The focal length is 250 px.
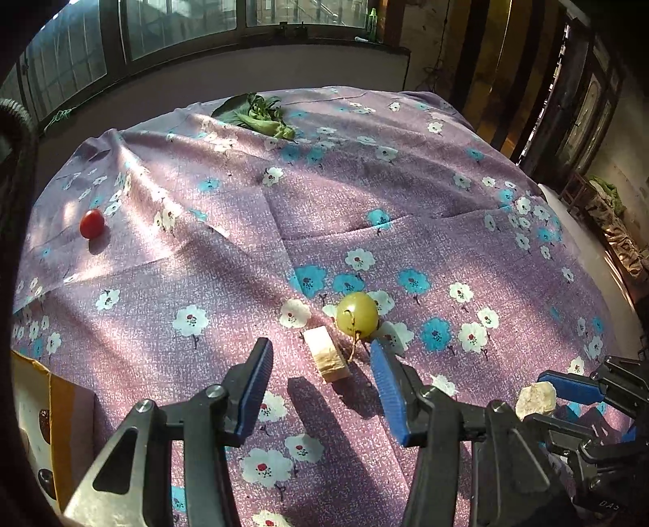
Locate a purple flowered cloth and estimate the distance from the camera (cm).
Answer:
(405, 195), 21.8 cm

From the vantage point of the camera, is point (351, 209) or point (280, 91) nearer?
point (351, 209)

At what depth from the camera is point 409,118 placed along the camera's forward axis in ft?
1.100

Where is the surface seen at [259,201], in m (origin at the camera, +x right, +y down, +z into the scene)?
(-0.053, -0.067, 0.203)

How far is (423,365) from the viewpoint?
0.440 feet

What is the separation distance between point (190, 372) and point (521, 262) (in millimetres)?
285

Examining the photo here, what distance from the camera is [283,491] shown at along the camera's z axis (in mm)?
93

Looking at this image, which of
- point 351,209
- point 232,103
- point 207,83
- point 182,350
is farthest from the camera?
point 207,83

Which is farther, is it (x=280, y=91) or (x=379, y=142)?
(x=280, y=91)

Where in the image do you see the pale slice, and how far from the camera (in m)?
[326, 353], 0.113 m

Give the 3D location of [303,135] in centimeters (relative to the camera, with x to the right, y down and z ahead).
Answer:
(-2.2, -17.9, 27.3)

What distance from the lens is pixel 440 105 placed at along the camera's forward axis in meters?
0.391

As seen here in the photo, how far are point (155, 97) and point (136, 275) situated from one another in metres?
1.078

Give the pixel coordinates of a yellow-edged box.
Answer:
(57,410)

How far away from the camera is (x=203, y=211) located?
0.195 m

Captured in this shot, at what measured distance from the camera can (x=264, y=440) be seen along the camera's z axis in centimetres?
10.9

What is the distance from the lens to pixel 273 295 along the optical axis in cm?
14.4

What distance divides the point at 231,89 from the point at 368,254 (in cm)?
108.1

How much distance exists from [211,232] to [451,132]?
0.372 m

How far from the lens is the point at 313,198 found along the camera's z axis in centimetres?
19.8
